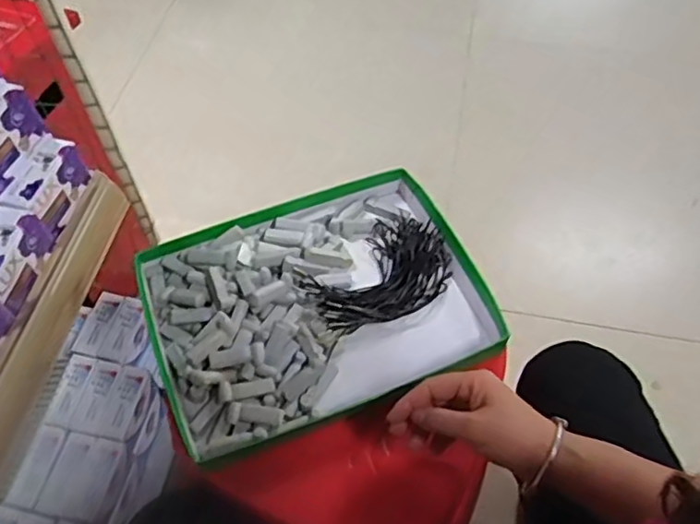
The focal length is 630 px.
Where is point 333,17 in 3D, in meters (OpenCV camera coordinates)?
(-0.048, -0.724, 1.882)

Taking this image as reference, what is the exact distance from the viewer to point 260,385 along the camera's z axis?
576mm

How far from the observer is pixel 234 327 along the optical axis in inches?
23.12

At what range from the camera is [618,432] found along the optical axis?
0.659 meters

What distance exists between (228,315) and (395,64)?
1.259 metres

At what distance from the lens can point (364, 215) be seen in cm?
70.2

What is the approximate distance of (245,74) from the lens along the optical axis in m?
1.909

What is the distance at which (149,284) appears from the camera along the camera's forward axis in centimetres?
65.5

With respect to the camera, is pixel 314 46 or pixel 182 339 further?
pixel 314 46

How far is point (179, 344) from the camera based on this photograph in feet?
1.962

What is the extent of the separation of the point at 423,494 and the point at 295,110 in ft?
4.968

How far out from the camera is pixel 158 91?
6.132 ft

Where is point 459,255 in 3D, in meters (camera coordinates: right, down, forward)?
(0.112, -0.007, 0.651)

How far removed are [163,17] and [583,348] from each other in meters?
1.604

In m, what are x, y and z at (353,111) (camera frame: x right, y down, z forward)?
(0.010, -0.444, 1.866)

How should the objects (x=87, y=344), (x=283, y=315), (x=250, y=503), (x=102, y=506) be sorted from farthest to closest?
1. (x=87, y=344)
2. (x=102, y=506)
3. (x=283, y=315)
4. (x=250, y=503)

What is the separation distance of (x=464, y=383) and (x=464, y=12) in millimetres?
1397

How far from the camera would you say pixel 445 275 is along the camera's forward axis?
656mm

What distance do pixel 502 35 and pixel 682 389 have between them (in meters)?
0.966

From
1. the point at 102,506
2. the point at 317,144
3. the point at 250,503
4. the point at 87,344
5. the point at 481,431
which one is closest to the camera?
the point at 481,431

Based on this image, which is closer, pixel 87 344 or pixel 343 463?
pixel 343 463

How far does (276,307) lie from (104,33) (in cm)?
145.6

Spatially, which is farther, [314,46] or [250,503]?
[314,46]
